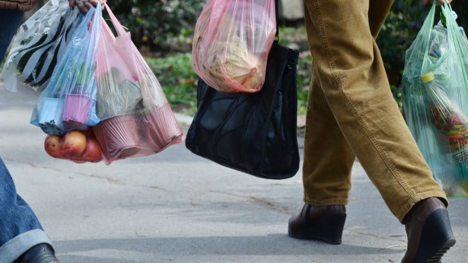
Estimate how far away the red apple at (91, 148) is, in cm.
494.9
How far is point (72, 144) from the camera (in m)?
4.791
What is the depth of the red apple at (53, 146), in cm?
482.0
